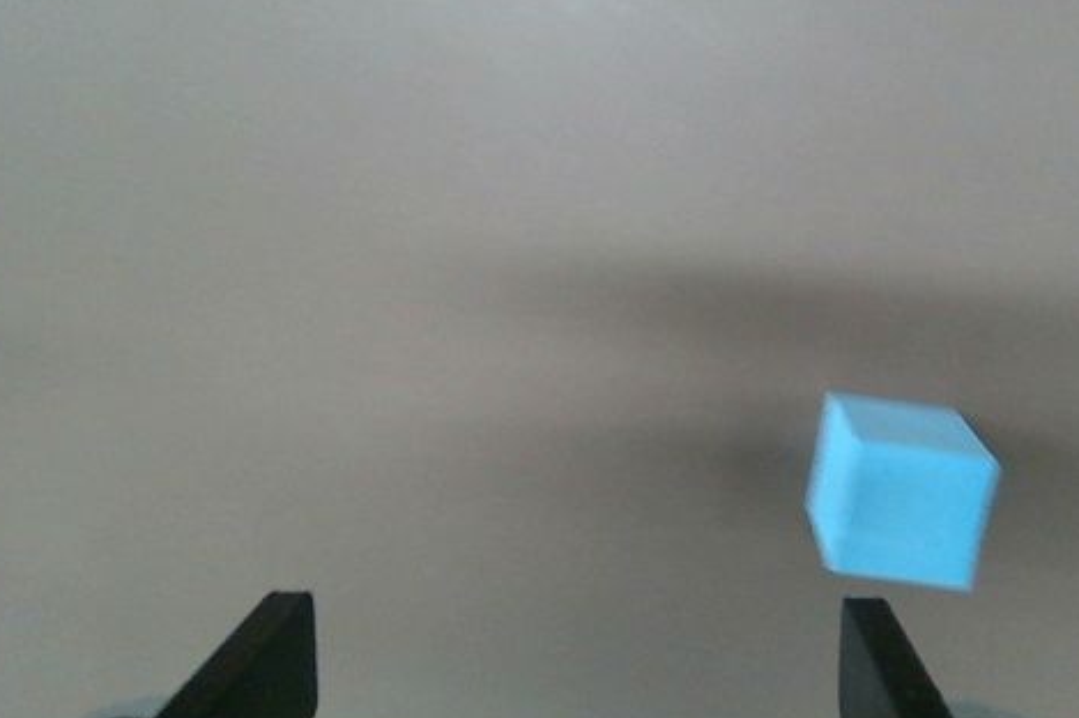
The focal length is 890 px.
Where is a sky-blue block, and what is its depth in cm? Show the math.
Pixel: (903, 479)
Endpoints: (810, 479), (990, 504)
Span in pixels = sqrt((990 - 810)^2 + (504 - 479)^2) = 182 px
True span ≈ 8.2 cm
Distance = focal length * true span / span in pixels = 890 * 8.2 / 182 = 40.1 cm
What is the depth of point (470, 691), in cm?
47.2
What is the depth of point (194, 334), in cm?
43.3
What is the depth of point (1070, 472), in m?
0.429
